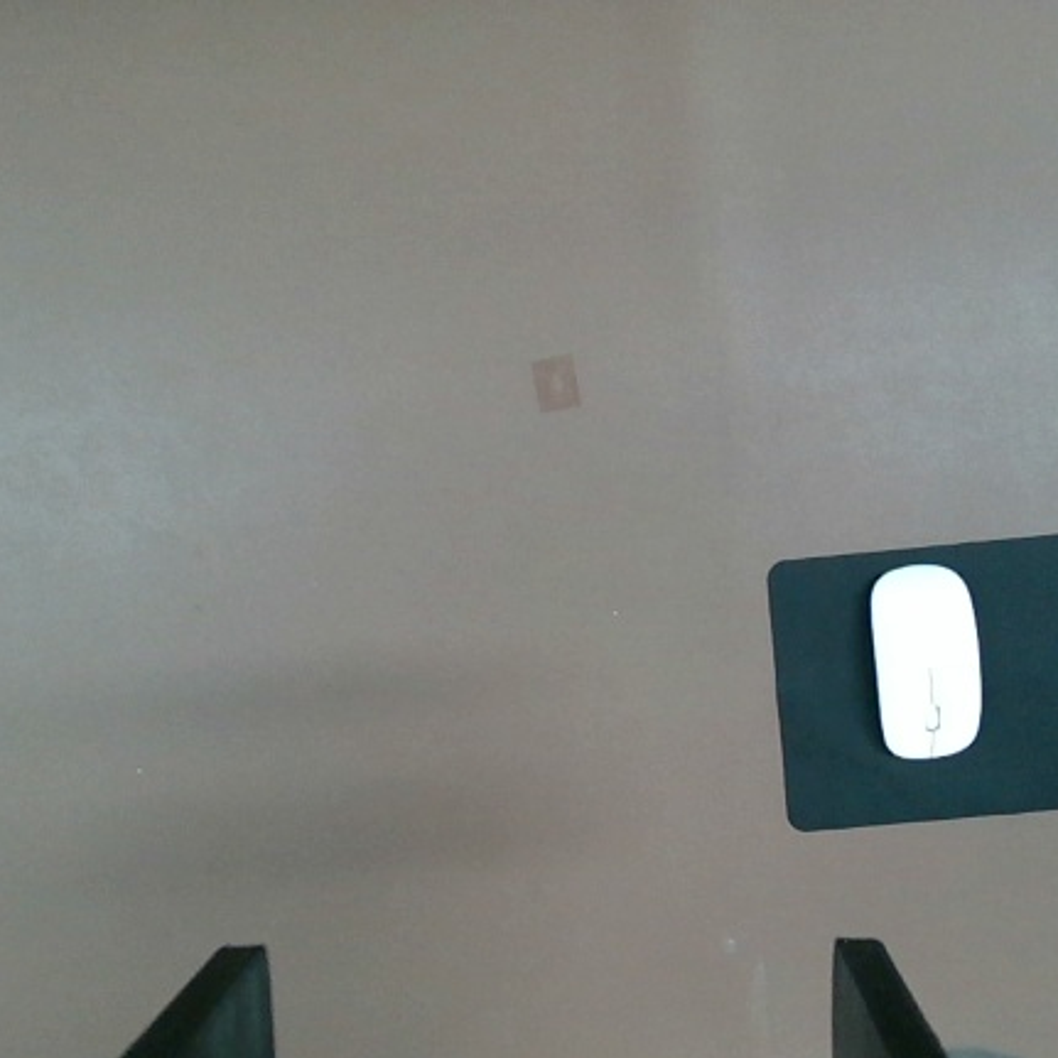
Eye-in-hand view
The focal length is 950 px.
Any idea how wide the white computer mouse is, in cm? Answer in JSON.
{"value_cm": 5.7}
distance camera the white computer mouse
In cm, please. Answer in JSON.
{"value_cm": 54.0}
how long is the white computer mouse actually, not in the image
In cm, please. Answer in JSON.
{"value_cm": 11.1}
